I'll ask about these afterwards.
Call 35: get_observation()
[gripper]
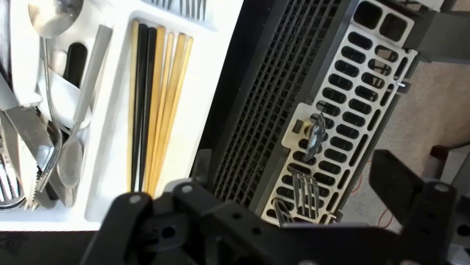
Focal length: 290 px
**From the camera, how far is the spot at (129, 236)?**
8.9 cm.

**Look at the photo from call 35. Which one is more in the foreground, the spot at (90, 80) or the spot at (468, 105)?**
The spot at (90, 80).

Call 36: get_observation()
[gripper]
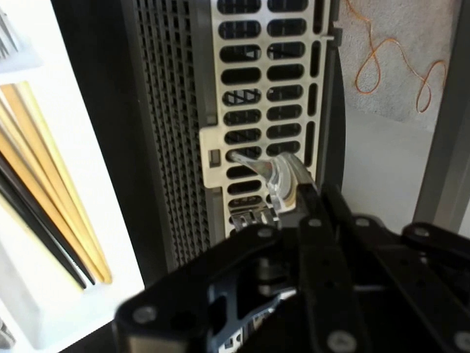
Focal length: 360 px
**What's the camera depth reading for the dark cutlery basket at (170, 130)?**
27.3 cm.

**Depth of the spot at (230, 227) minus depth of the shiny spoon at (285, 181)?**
5.3 cm.

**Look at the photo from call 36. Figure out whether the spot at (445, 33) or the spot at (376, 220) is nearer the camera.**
The spot at (376, 220).

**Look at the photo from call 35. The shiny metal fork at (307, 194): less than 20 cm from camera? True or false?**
False.

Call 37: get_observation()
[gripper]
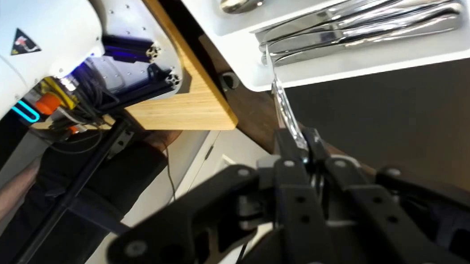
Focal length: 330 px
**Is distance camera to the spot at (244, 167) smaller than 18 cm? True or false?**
True.

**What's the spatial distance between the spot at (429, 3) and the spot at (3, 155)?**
78.0 cm.

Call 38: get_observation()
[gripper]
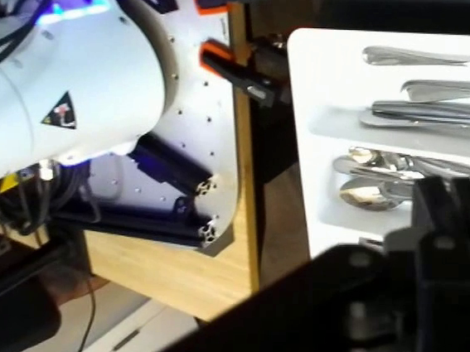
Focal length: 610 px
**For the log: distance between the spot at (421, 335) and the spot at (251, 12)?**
60.1 cm.

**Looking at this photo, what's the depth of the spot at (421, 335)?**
8.9 cm.

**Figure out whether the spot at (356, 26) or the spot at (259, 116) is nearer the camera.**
The spot at (356, 26).

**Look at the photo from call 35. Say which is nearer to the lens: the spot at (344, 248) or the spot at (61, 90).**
The spot at (344, 248).

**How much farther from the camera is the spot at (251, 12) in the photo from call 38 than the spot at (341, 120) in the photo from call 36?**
18.2 cm.

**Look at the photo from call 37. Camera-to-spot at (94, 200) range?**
125.6 cm.

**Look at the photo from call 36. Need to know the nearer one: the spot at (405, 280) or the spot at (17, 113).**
The spot at (405, 280).

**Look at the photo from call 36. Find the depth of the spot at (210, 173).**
22.0 cm.

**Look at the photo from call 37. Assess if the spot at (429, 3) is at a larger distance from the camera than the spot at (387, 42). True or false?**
False.

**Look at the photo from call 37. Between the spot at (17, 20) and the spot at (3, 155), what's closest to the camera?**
The spot at (17, 20).

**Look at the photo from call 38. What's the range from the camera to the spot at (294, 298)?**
10.8 cm.

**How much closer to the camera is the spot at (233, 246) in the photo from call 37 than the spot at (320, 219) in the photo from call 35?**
16.0 cm.

